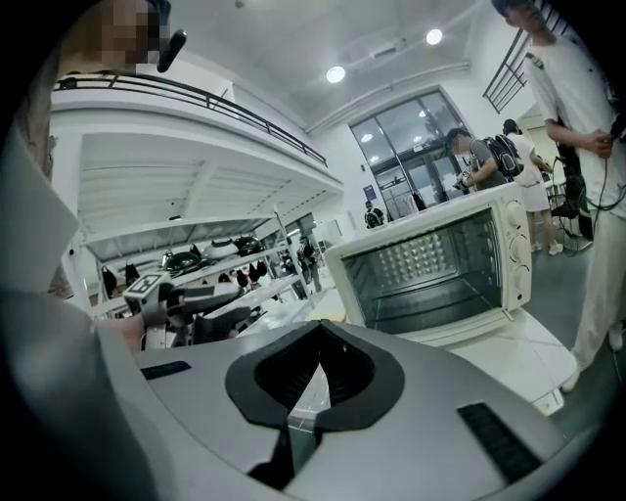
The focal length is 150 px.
How far does point (372, 148) lie from the point of view of this shot? Answer in a sentence.
Answer:
Seen from the camera, point (372, 148) lies at a depth of 376.7 cm.
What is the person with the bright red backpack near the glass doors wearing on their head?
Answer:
The backpack near the glass doors is black, not red, and its wearer has a dark cap on.
Report the depth value at point (345, 136). Answer in a sentence.
Answer:
The distance between the camera and point (345, 136) comes out to 387.0 cm.
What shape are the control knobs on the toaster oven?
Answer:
Round
Camera-to-point (219, 268) range? Answer in a sentence.
Answer:
From where the picture was taken, point (219, 268) is about 104.0 cm away.
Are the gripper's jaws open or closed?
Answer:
Mostly closed, with a narrow gap
How far away from the viewer does the oven at (439, 264) sit? Answer in a sentence.
Answer:
The camera depth at the oven at (439, 264) is 41.3 cm.
